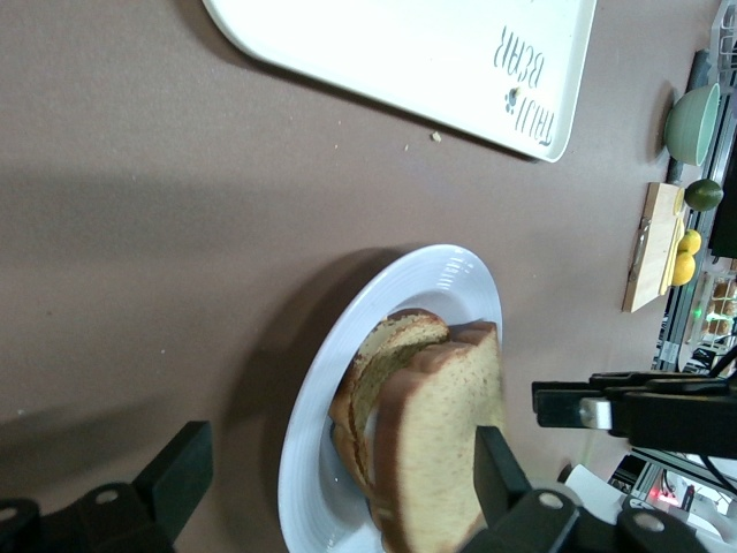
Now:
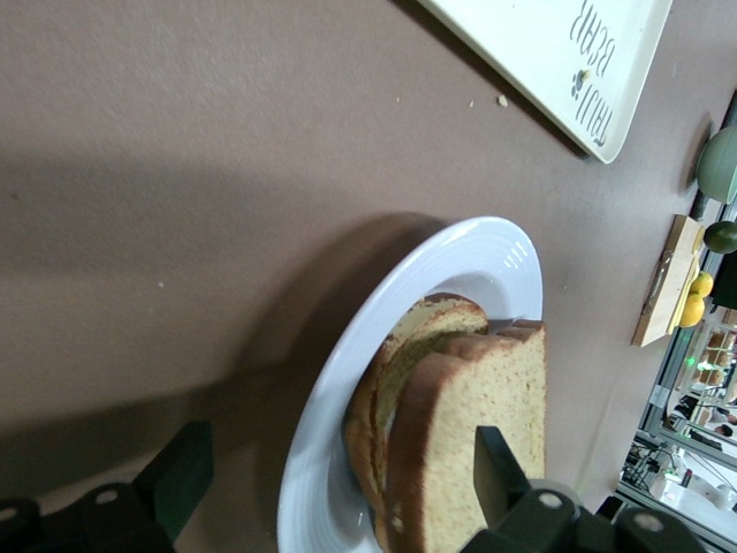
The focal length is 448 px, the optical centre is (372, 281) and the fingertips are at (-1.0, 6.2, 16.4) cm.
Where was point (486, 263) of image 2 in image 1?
[439, 281]
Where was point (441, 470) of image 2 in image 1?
[413, 466]
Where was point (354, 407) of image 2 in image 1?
[335, 416]
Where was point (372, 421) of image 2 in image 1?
[352, 427]
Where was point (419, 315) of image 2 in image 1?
[382, 334]
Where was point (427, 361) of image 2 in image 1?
[393, 378]
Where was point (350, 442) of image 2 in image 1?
[338, 445]
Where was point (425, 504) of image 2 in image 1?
[401, 494]
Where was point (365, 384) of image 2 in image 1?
[341, 398]
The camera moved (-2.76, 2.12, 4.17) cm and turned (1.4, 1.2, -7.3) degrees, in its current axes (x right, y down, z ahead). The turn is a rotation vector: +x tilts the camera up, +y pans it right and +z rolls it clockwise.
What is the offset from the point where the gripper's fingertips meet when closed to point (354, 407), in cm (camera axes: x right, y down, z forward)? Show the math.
Match in image 1: (335, 416)
Lens distortion: small
With the camera's turn undone = (335, 416) rotated by (-1.4, -1.2, 7.3) degrees = (308, 422)
Parallax in x = 308 - 354 = -46 px
Pixels from centre = 308 - 372 = -64 px
Depth = (focal length * move right - pixels from centre * move ahead) / parallax = (448 * (-2.76) - (-64) * 4.17) / (-46) = (-1236.48 - (-266.88)) / (-46) = -969.6 / (-46) = 21.1 cm
Right of the camera = (x - centre x) * depth / focal length = (354 - 372) * 21.1 / 448 = -0.8 cm
Down from the camera = (y - centre y) * depth / focal length = (407 - 281) * 21.1 / 448 = 5.9 cm
From the fingertips = (right, down, depth) - fingertips = (-0.8, 5.9, 21.1) - (-1.0, 6.2, 16.4) = (0.2, -0.3, 4.7) cm
Between the fingers? no
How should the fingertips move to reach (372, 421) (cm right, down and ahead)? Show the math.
Match in image 1: (352, 427)
Lens distortion: small
With the camera's turn undone = (352, 427) rotated by (-1.4, -1.2, 7.3) degrees = (323, 435)
Parallax in x = 323 - 372 = -49 px
Pixels from centre = 323 - 372 = -49 px
Depth = (focal length * move right - pixels from centre * move ahead) / parallax = (448 * (-2.76) - (-49) * 4.17) / (-49) = (-1236.48 - (-204.33)) / (-49) = -1032.15 / (-49) = 21.1 cm
Right of the camera = (x - centre x) * depth / focal length = (372 - 372) * 21.1 / 448 = 0.0 cm
Down from the camera = (y - centre y) * depth / focal length = (421 - 281) * 21.1 / 448 = 6.6 cm
From the fingertips = (right, down, depth) - fingertips = (0.0, 6.6, 21.1) - (-1.0, 6.2, 16.4) = (1.0, 0.4, 4.7) cm
Between the fingers? no
